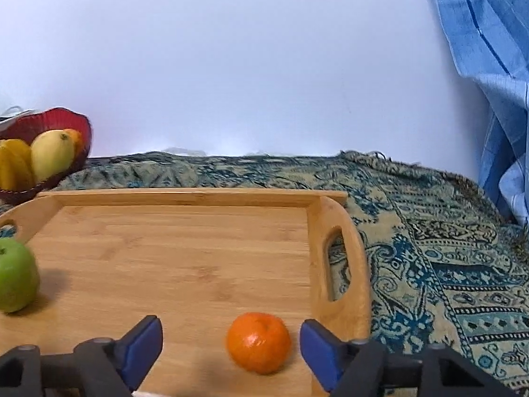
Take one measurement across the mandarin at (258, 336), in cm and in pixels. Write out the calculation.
Physical size ~ 3.7 cm
Edge pixels: (258, 312), (258, 375)
Apparent size = 375 - 312 = 63 px
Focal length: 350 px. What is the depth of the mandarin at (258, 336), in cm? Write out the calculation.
Distance = focal length * physical size / apparent size = 350 * 3.7 / 63 = 20.6 cm
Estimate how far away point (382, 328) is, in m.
0.23
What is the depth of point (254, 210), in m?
0.38
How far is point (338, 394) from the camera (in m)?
0.07
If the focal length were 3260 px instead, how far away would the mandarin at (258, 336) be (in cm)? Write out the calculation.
Distance = focal length * physical size / apparent size = 3260 * 3.7 / 63 = 191.5 cm
